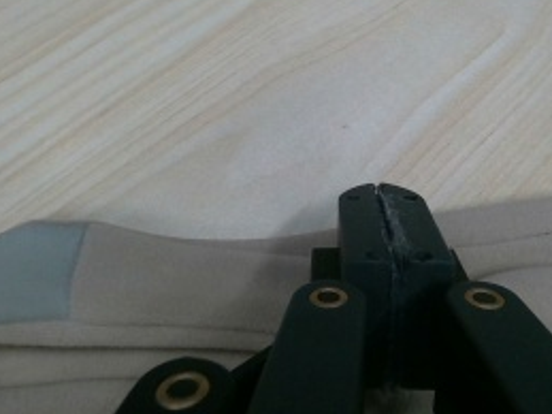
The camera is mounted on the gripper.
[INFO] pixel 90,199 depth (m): 0.127
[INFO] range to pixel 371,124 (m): 0.128
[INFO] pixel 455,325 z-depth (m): 0.066
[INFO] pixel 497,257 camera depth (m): 0.095
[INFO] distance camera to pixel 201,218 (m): 0.123
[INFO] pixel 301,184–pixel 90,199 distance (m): 0.055
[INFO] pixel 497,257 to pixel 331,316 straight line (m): 0.049
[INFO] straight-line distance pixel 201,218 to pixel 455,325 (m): 0.074
